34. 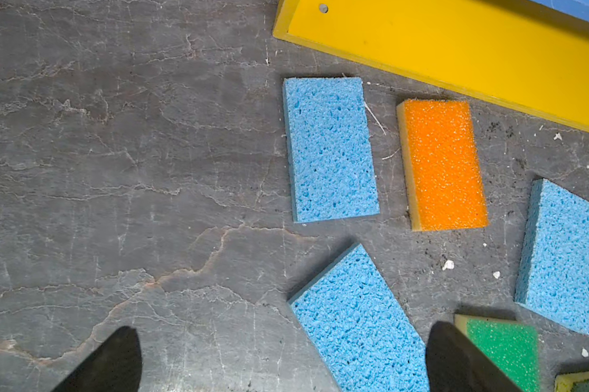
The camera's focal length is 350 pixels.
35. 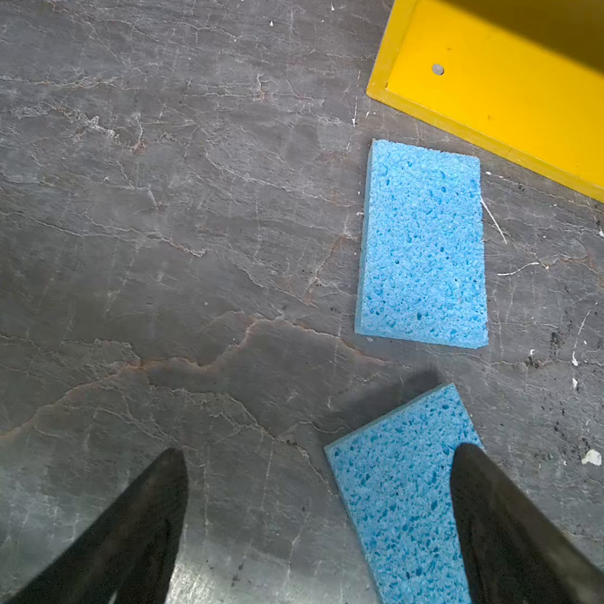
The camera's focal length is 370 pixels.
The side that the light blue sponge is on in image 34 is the right.
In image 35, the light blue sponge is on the right.
